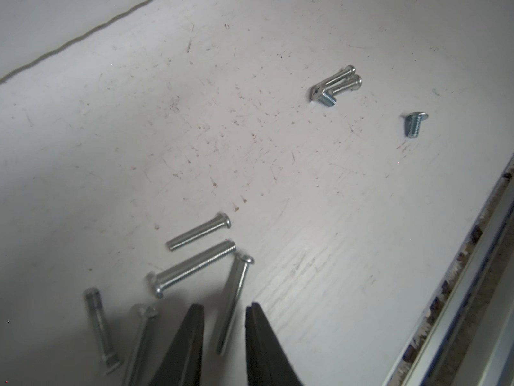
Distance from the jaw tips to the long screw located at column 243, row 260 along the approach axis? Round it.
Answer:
2 cm
